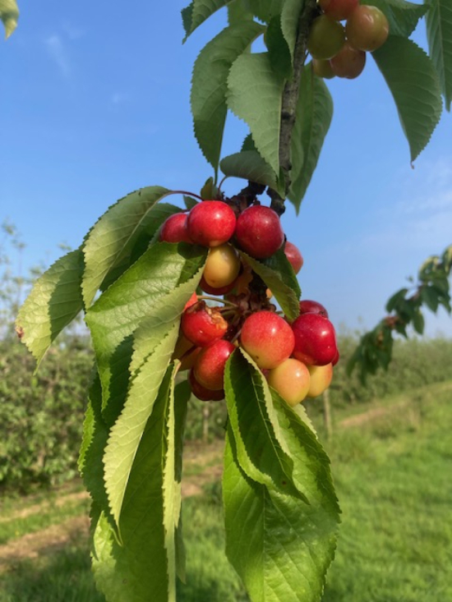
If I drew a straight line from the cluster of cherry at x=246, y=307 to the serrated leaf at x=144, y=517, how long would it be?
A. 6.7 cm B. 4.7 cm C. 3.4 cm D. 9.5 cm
D. 9.5 cm
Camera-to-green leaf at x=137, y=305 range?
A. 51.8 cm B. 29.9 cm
B. 29.9 cm
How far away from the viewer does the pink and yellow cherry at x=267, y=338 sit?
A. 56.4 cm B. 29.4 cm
B. 29.4 cm
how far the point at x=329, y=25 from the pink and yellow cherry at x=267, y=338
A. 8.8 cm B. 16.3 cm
B. 16.3 cm
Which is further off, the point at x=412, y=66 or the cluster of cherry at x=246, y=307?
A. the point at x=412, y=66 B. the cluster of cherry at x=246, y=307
A. the point at x=412, y=66
